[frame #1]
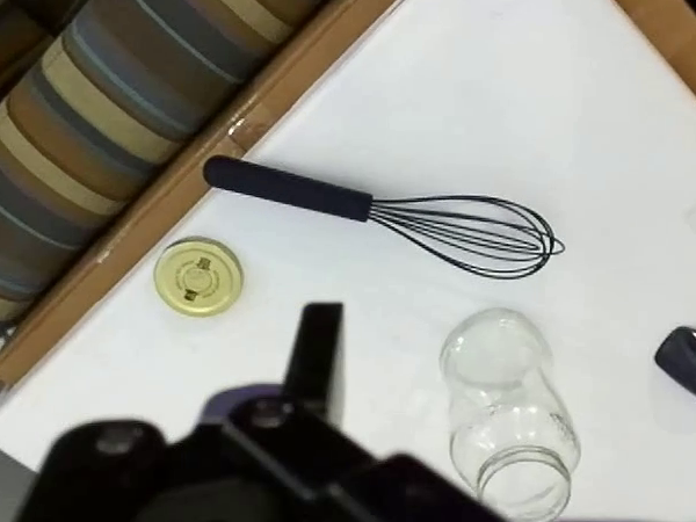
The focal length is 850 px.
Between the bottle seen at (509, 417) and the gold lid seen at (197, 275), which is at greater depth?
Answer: The gold lid
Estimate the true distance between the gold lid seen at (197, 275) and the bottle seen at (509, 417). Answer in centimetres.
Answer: 26.7cm
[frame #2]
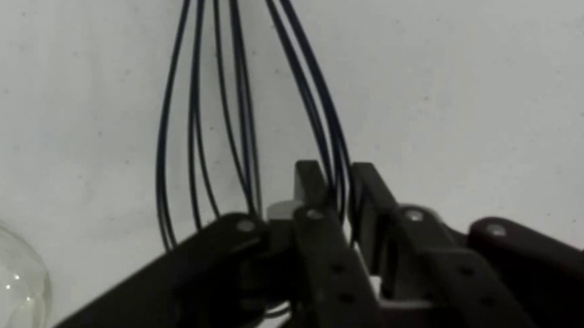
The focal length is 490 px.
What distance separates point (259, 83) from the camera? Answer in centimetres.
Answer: 18.3cm
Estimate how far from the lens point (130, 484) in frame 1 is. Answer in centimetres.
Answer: 10.2cm
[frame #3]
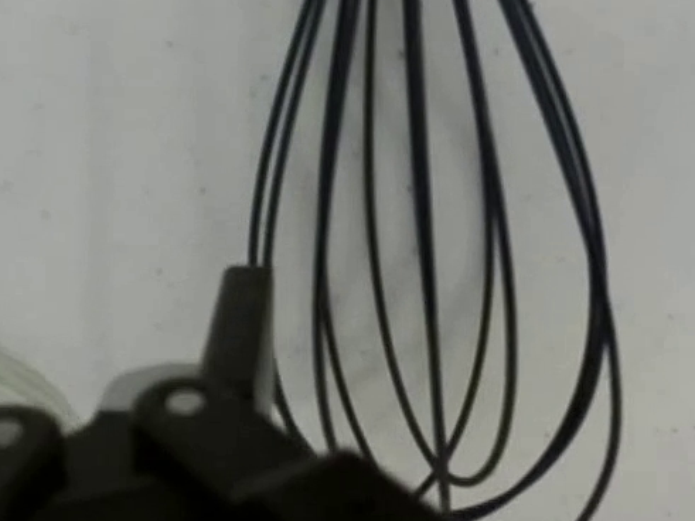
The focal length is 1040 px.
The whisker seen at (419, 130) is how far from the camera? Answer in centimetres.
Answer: 20.4cm
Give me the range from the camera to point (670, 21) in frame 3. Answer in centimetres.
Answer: 20.8cm
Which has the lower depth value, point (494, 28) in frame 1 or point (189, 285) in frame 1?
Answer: Point (494, 28) in frame 1
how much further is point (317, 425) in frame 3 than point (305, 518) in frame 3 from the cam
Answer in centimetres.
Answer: 13.2cm
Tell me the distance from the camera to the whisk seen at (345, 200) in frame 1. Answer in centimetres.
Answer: 61.8cm
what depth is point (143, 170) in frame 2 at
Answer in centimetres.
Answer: 18.4cm
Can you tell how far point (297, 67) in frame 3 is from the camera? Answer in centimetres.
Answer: 19.4cm
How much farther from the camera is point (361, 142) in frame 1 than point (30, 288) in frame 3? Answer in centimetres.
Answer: 41.2cm
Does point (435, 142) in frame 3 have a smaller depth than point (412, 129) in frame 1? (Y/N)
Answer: Y
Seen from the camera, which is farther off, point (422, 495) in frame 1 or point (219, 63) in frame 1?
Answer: Point (219, 63) in frame 1
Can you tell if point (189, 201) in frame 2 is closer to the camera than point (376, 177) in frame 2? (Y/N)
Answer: N
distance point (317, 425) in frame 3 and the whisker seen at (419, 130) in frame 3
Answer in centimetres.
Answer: 6.7cm
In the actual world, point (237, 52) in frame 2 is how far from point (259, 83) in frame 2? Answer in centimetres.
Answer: 1.4cm
